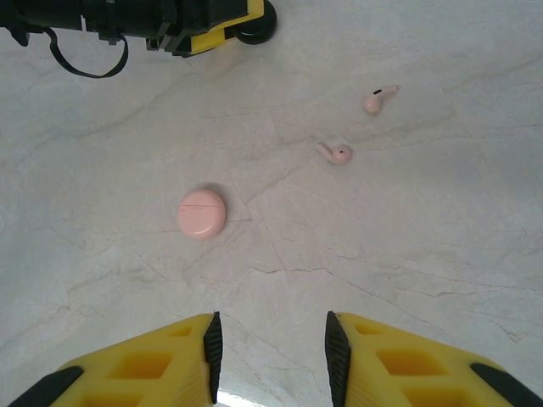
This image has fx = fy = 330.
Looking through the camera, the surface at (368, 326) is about 7.9 centimetres away.
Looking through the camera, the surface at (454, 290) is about 25.5 centimetres away.
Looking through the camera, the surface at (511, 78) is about 27.1 centimetres away.
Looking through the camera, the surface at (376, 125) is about 29.9 centimetres away.
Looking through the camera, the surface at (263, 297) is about 30.2 centimetres away.
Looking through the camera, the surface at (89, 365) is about 6.3 centimetres away.
